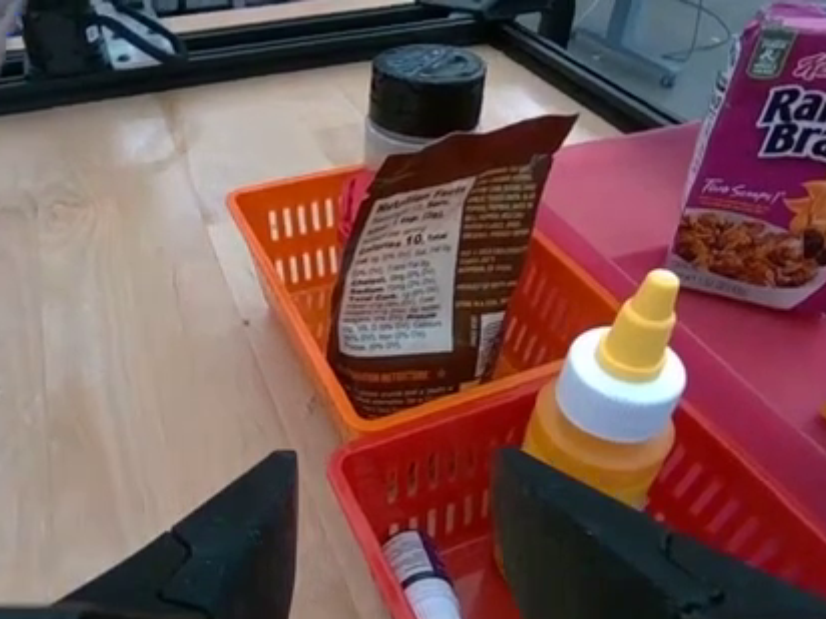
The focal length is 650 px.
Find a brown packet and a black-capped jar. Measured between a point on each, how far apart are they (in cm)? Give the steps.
Brown packet: at (450, 241), depth ≈ 20.6 cm
Black-capped jar: at (422, 101), depth ≈ 23.8 cm
Offset across the image ≈ 5.8 cm
Depth offset = 23.8 - 20.6 = 3.2 cm
Total distance = √(offset across the image² + depth offset²) = √(5.8² + 3.2²) = 6.6 cm
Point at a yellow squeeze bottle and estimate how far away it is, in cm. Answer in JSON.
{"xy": [604, 411], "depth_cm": 14.9}
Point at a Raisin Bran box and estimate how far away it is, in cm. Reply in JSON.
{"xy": [794, 141], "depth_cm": 26.1}
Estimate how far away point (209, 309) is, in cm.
32.3
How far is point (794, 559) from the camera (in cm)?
17.0
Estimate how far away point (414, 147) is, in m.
0.248
